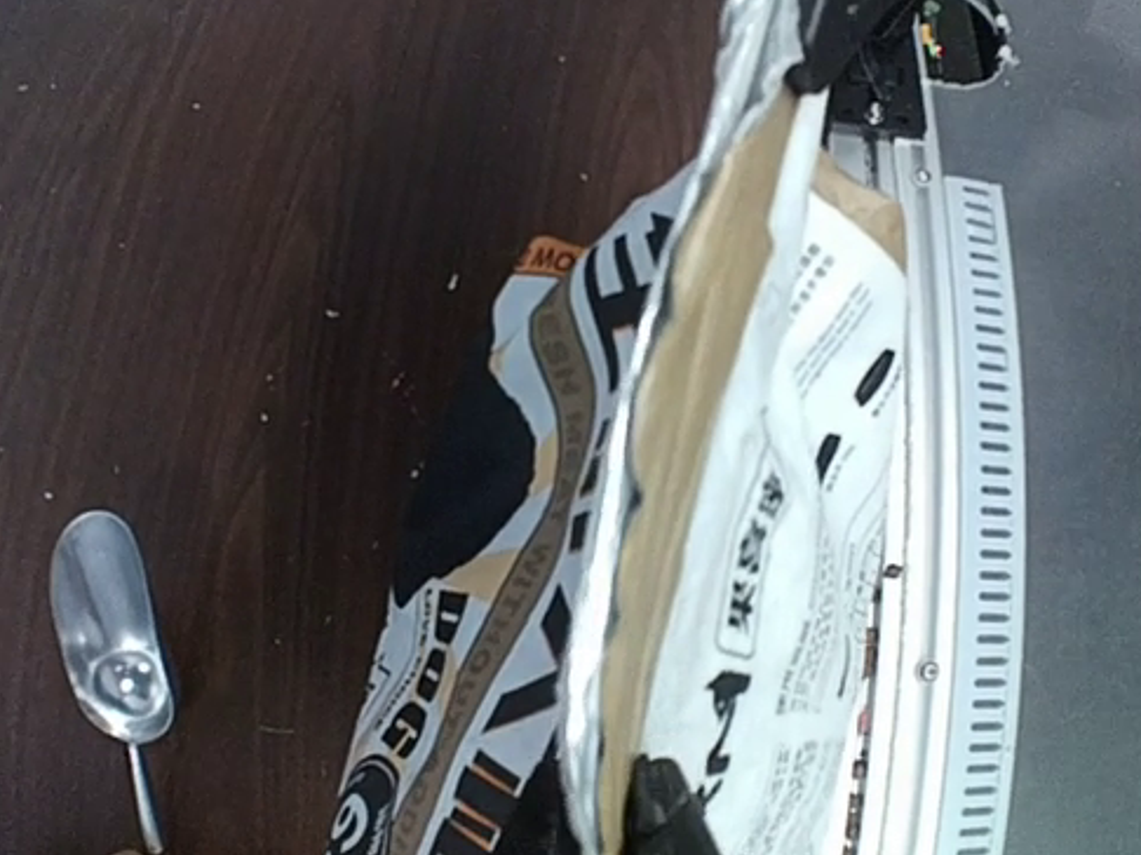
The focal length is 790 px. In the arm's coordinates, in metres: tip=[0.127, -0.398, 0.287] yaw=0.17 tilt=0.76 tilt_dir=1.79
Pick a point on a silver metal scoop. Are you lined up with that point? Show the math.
Silver metal scoop: pixel (97, 583)
Going straight down, the gripper lands at: (604, 795)
Gap right in the image ~ -0.251 m
Gap up in the image ~ 0.033 m
Image right, in the arm's axes = (cos(yaw), sin(yaw)) = (cos(0.17), sin(0.17)) = (0.986, 0.169)
Image up, in the arm's axes = (-sin(yaw), cos(yaw)) = (-0.169, 0.986)
Move = gap right * image right + gap up * image up = -0.251 * (0.986, 0.169) + 0.033 * (-0.169, 0.986) = (-0.253, -0.010) m
Target = tip + move = (0.127, -0.398) + (-0.253, -0.010) = (-0.126, -0.408) m
Distance to move = sqrt((-0.253)**2 + (-0.010)**2) = 0.253 m
Lined up (within 0.02 m)? 0.253 >= 0.02, so no
